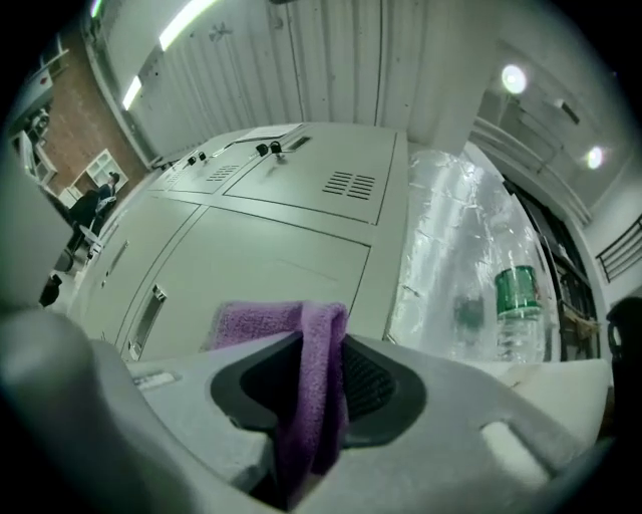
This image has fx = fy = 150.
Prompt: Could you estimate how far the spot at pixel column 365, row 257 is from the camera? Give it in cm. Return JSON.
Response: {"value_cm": 14.6}

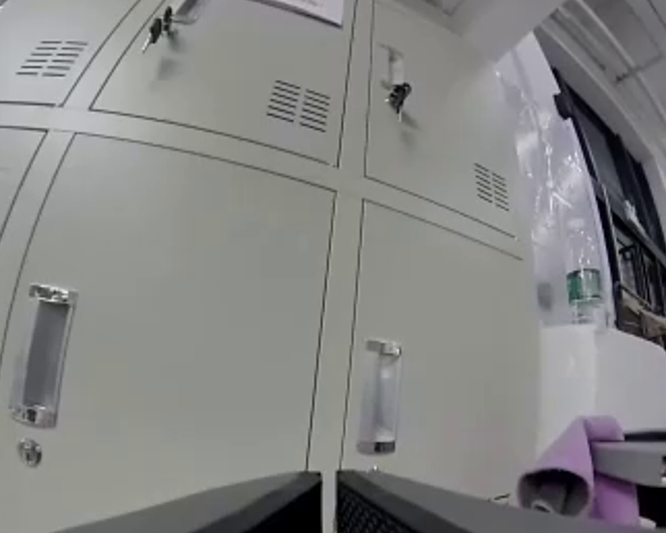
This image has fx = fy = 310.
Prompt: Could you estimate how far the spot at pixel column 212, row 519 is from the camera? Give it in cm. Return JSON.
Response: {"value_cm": 6.0}

